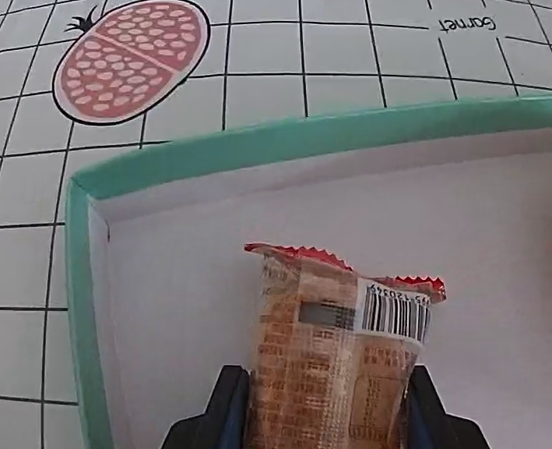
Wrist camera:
Question: Could you work out the distance between the snack packet seen at x=334, y=408 and point x=6, y=345?
Answer: ~4.2 inches

Question: From where the camera stands, is the snack packet seen at x=334, y=408 or the teal-rimmed box seen at x=321, y=128 closer?
Answer: the snack packet

Question: For the log: distance between point x=445, y=86 and the teal-rimmed box seen at x=321, y=128?
Answer: ~2.9 inches

Question: How far off is point x=445, y=86 from whoever took this picture?
Answer: ~6.9 inches

Question: How far does point x=285, y=429 lie from the point of view of this shot?
Answer: ~4.0 inches

